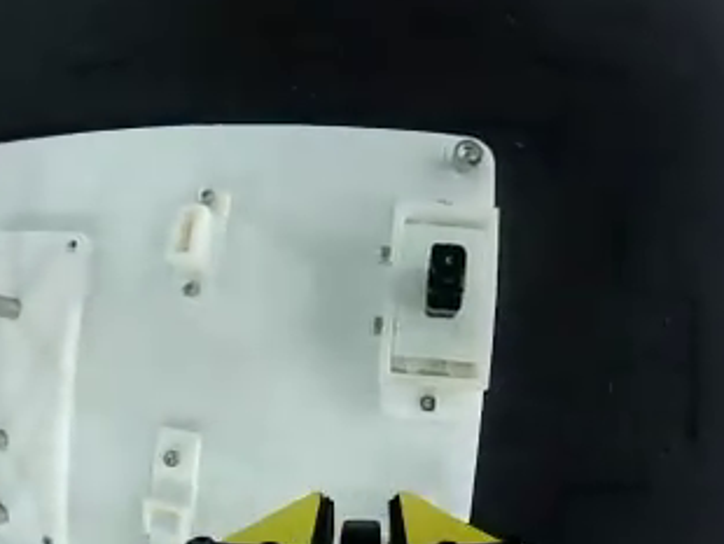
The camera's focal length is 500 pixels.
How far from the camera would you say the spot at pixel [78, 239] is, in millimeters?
roughly 157 millimeters
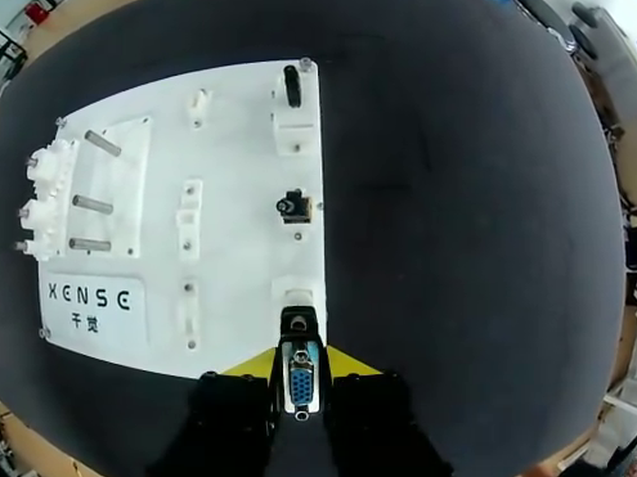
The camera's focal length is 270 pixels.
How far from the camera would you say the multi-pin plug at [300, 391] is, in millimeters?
roughly 96 millimeters
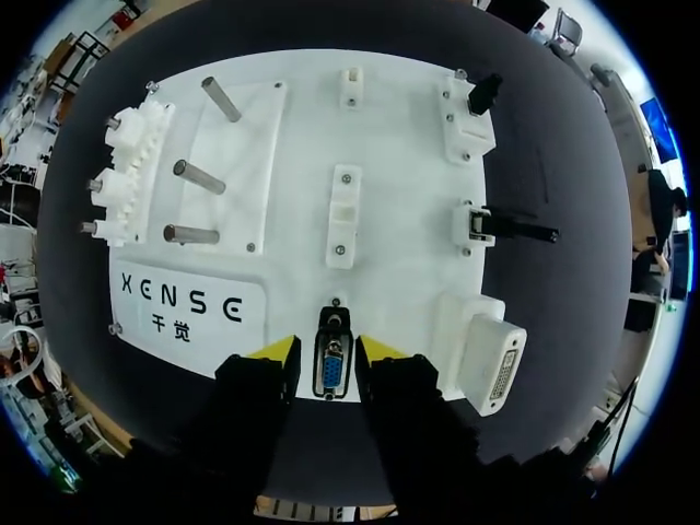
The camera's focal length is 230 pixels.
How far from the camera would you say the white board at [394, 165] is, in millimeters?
roughly 129 millimeters
